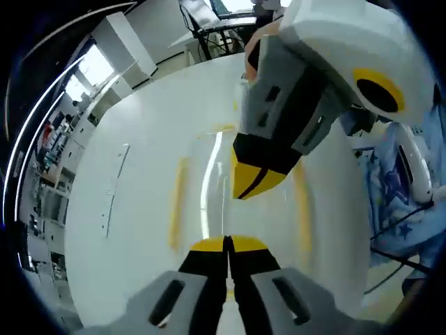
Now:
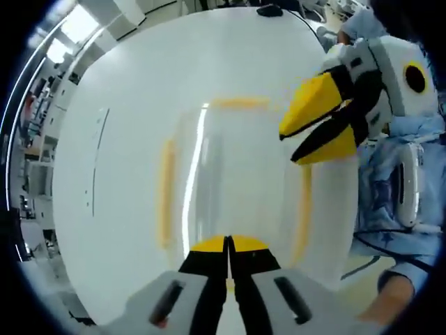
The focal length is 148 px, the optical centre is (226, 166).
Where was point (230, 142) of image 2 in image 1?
hidden
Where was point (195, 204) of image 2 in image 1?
[206, 214]
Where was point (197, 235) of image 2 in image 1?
hidden
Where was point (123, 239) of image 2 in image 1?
[133, 253]
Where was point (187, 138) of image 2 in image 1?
[199, 157]
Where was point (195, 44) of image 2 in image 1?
[202, 81]
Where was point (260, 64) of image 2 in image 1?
hidden
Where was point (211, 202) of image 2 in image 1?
[222, 210]
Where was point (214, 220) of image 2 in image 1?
[225, 227]
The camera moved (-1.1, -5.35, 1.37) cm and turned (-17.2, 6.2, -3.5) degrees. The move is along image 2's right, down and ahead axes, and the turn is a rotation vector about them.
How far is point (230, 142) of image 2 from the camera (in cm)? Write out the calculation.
Match in image 1: hidden, so can't triangulate
Depth by eye ≈ 21.9 cm
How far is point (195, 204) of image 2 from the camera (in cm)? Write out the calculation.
Match in image 1: (206, 214)
Lens distortion: small
Without the rotation = (206, 214) rotated by (17.2, -6.2, 3.5) degrees = (189, 167)
Shift in y = 167 − 204 = -37 px
Pixels from centre = 167 − 166 = 1 px
Depth = (focal length × move down − pixels from centre × move ahead) / shift = (148 × (-5.35) − 1 × 1.37) / (-37) = (-791.8 − 1.37) / (-37) = -793.17 / (-37) = 21.4 cm
